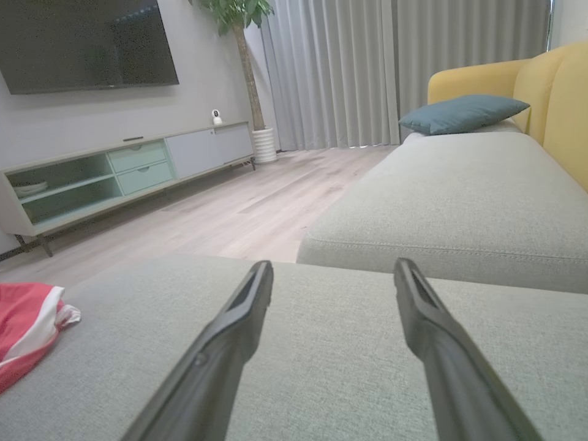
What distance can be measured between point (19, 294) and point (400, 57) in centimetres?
368.6

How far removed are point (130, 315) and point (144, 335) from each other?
0.192 ft

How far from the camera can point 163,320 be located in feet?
1.116

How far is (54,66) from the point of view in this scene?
6.728ft

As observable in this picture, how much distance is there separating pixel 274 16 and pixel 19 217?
3.361 metres

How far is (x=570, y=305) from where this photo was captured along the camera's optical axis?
0.796ft

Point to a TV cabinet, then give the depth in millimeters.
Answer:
(116, 178), 2142 millimeters

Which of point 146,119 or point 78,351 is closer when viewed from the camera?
point 78,351

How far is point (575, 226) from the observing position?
0.410 m

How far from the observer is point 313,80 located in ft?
12.448

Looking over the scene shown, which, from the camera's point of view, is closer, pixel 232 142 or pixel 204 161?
pixel 204 161

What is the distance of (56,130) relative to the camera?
215.6 cm

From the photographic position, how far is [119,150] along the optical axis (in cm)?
215.4

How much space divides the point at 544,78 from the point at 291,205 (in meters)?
1.395

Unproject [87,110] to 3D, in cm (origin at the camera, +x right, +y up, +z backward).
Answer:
(-143.5, 76.2, -230.9)

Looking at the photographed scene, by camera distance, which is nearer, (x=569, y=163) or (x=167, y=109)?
(x=569, y=163)

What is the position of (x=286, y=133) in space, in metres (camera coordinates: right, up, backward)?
(-0.092, 1.172, -4.228)

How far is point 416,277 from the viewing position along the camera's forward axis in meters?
0.092
